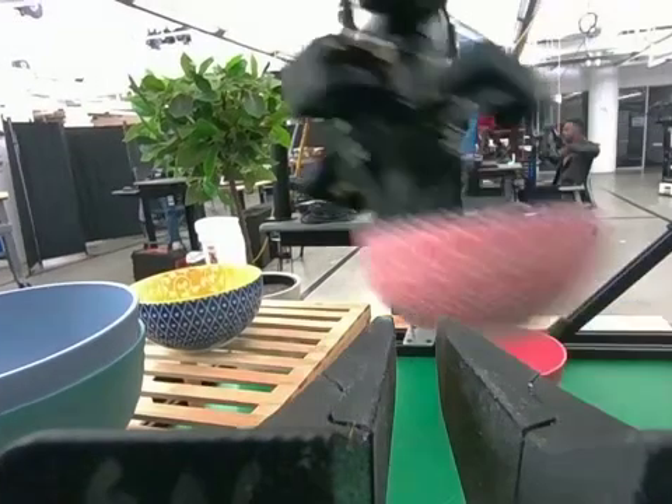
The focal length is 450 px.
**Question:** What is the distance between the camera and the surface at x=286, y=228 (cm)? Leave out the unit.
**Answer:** 122.2

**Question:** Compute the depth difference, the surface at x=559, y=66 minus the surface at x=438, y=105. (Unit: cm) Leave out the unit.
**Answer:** 453.2

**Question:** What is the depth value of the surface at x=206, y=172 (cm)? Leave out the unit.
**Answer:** 59.2

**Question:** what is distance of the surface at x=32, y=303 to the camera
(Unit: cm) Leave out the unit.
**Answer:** 31.1

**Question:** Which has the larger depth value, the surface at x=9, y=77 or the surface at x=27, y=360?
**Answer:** surface at x=9, y=77

